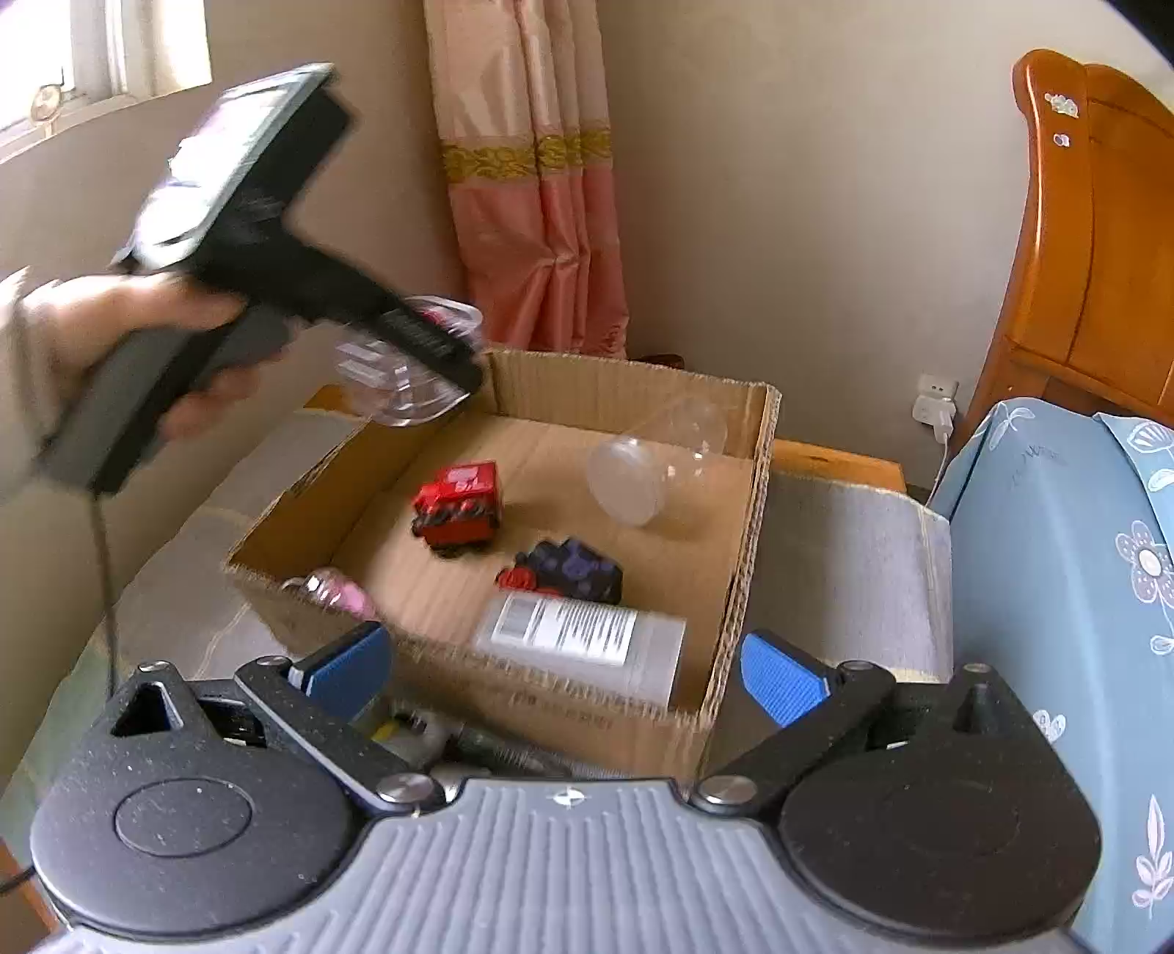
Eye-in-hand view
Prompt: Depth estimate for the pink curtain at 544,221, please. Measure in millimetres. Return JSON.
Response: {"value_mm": 684}

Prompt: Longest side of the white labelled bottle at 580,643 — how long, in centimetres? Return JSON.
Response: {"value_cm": 8.1}

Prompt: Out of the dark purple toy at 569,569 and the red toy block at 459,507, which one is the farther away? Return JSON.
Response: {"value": "red toy block"}

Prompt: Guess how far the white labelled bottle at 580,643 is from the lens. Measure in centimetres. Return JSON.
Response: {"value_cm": 20.7}

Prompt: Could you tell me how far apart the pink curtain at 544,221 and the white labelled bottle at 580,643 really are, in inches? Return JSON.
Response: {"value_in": 25.7}

